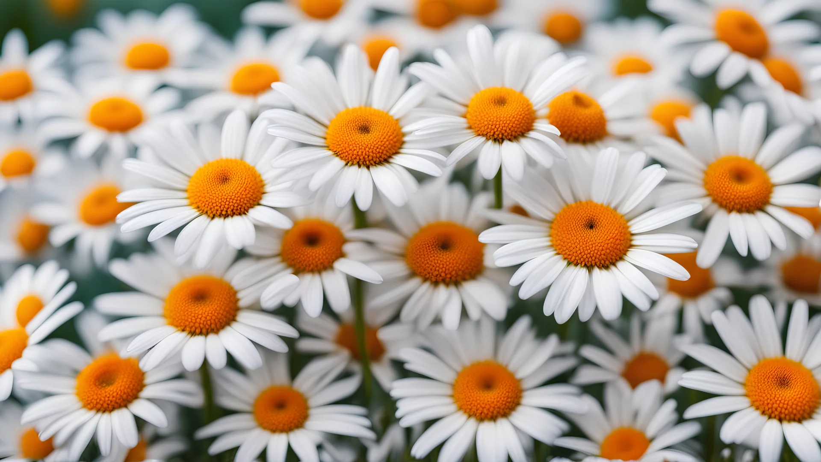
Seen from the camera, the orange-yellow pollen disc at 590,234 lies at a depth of 25.6 centimetres.
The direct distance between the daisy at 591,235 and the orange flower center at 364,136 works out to 5.8 centimetres.
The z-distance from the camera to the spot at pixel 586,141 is 28.0 centimetres.
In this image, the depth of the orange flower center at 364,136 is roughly 26.1 centimetres.
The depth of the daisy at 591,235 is 25.6 centimetres.
